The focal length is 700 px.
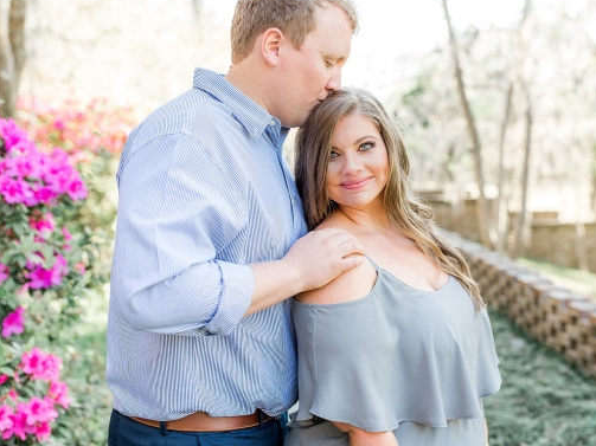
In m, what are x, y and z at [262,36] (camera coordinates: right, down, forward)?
(-0.08, -0.42, 1.58)

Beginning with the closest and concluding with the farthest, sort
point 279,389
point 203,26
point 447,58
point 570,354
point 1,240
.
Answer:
point 279,389 → point 1,240 → point 570,354 → point 447,58 → point 203,26

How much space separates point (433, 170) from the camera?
12.9 m

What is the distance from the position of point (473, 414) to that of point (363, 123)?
2.44 ft

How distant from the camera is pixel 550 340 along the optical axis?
16.6 ft

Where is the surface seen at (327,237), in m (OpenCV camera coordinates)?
(0.07, 0.03, 1.53)

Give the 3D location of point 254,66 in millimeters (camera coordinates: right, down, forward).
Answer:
(-100, -359, 1612)

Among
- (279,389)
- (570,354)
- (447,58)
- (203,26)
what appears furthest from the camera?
(203,26)

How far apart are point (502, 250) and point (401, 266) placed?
25.3ft

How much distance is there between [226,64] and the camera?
10.3 metres

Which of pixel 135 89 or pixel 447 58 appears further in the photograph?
pixel 135 89

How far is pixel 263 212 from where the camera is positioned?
150 centimetres

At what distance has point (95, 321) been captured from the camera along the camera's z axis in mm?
5872

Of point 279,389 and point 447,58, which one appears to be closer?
point 279,389

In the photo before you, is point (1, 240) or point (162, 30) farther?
point (162, 30)

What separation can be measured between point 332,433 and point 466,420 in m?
0.35

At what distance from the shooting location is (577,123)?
11.0 meters

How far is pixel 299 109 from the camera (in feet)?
5.42

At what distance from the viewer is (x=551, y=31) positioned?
851 cm

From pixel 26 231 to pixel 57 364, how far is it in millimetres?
525

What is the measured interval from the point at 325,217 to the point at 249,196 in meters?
0.32

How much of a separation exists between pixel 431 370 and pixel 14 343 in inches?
65.1

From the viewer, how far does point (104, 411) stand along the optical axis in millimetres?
3866
